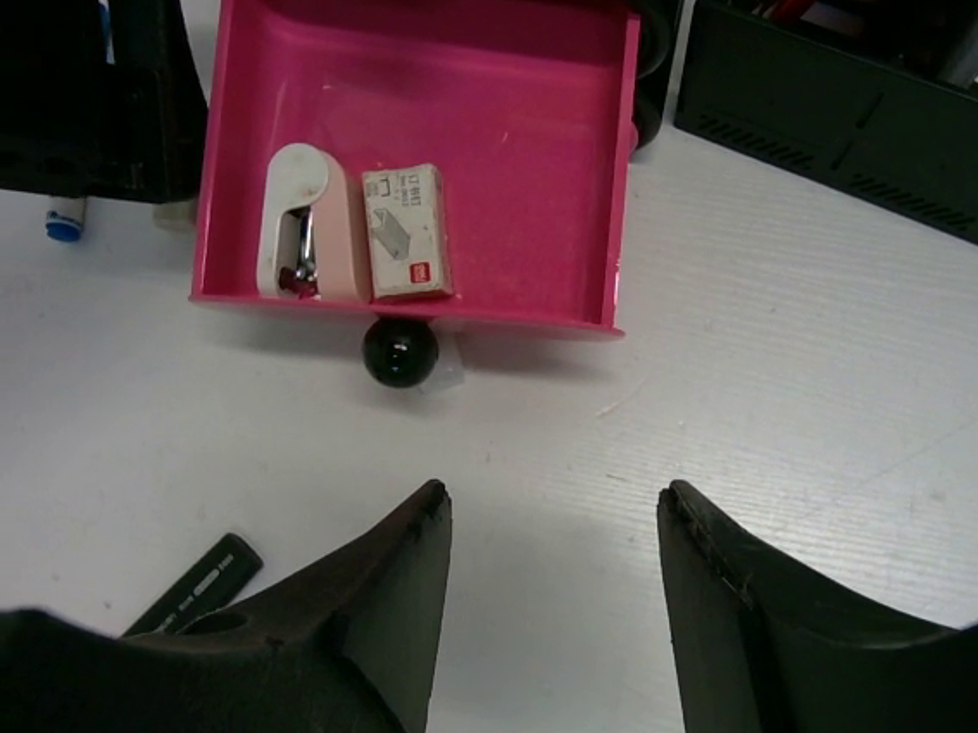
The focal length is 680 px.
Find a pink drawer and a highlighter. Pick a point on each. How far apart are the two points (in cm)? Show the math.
Pink drawer: pixel (449, 128), depth ≈ 29.0 cm
Highlighter: pixel (194, 578), depth ≈ 31.3 cm
Difference across the image ≈ 23.5 cm
Depth difference = 31.3 - 29.0 = 2.3 cm
Distance = √(difference across the image² + depth difference²) = √(23.5² + 2.3²) = 23.6 cm
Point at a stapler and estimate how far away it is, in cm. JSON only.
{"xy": [307, 221], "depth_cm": 27.2}
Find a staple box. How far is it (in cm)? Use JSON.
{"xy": [407, 230], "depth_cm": 27.4}
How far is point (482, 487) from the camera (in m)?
0.33
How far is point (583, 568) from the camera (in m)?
0.32
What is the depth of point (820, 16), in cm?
36.4
